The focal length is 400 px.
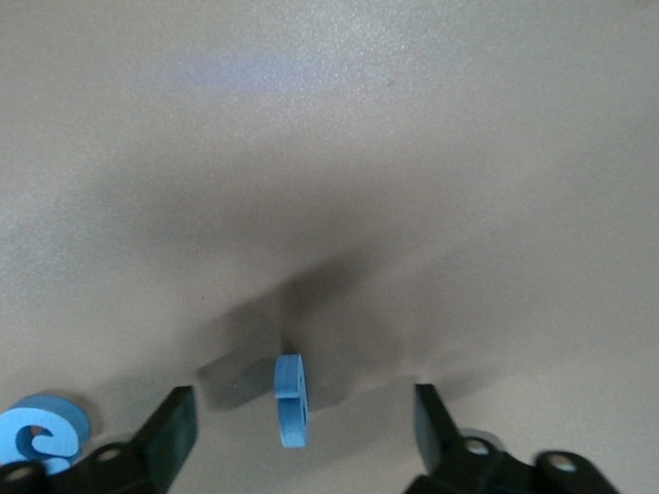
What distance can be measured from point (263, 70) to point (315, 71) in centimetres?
1.6

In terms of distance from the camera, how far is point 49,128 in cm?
12.2

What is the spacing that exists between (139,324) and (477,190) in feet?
0.416

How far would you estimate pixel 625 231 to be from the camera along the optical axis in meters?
0.138

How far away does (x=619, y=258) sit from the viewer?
0.462 ft

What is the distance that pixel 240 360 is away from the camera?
5.82 inches

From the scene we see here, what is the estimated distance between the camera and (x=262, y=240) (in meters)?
0.135

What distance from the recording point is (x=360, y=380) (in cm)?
15.2

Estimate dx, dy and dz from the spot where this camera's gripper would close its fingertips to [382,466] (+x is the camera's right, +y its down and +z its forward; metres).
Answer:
(0.032, 0.031, 0.001)

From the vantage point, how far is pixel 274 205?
13.2 centimetres

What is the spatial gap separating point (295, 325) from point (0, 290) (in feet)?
0.338

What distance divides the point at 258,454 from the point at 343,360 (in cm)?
5.5

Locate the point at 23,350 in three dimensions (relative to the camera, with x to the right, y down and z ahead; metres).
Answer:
(-0.113, 0.037, 0.144)

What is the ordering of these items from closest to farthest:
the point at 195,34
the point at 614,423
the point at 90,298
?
the point at 195,34 → the point at 90,298 → the point at 614,423

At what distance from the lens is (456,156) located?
0.423ft

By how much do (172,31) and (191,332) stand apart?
0.099 m

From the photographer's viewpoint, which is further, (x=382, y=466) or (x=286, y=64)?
(x=382, y=466)

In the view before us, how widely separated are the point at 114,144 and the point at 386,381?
0.126m

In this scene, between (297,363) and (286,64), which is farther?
(297,363)

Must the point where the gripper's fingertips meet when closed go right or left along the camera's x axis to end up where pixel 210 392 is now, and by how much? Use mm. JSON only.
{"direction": "left", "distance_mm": 36}

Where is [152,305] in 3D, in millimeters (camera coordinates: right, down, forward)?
(-63, 20, 140)

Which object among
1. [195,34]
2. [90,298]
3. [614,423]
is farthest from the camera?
[614,423]

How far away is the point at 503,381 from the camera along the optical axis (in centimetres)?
15.4

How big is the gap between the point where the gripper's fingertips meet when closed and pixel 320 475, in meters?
0.036

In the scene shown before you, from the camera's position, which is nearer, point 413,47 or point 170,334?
point 413,47

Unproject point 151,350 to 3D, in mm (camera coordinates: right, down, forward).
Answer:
(-66, 37, 146)

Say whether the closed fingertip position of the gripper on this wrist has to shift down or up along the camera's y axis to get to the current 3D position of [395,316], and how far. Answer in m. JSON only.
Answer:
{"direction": "up", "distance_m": 0.035}
